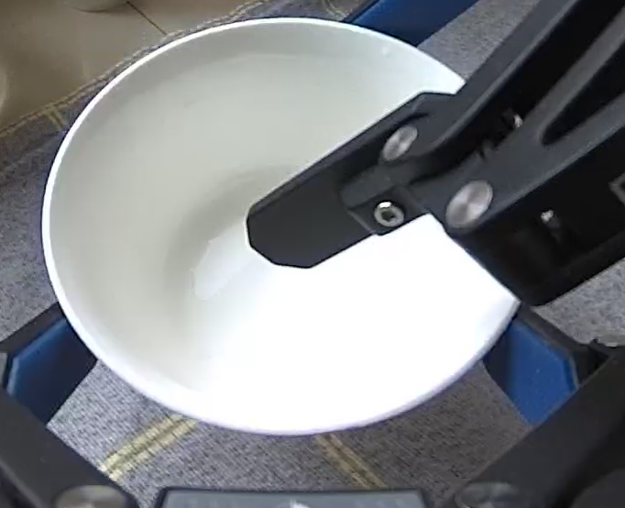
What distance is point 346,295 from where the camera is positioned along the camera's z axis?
0.172m

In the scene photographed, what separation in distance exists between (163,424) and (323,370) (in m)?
0.082

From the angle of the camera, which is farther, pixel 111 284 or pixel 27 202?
pixel 27 202

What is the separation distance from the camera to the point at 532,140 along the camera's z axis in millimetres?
81

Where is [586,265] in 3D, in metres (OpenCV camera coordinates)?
(0.036, 0.002, 0.085)

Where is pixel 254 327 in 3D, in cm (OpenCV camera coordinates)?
(-1.4, 1.9, 17.1)

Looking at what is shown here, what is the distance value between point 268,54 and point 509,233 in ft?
0.375

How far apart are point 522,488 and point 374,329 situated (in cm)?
9.6

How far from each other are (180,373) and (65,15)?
26.1 cm

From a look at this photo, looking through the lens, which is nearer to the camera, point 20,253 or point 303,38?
point 303,38

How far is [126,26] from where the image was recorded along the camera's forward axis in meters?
0.328

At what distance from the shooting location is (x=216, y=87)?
17.9 cm

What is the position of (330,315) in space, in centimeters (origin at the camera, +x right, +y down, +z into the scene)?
(0.4, 1.5, 17.0)

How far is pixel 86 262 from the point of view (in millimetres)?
148

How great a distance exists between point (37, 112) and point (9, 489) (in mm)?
254

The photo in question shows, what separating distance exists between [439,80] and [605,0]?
7.9cm

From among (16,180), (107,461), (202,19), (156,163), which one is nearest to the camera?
(156,163)

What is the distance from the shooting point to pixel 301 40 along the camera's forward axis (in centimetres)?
17.6

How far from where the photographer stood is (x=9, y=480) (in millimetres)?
66

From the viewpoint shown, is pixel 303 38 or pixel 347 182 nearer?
pixel 347 182

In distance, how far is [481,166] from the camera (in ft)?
0.289

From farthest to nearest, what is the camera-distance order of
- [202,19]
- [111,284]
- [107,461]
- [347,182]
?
[202,19], [107,461], [111,284], [347,182]

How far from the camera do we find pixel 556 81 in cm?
9.6
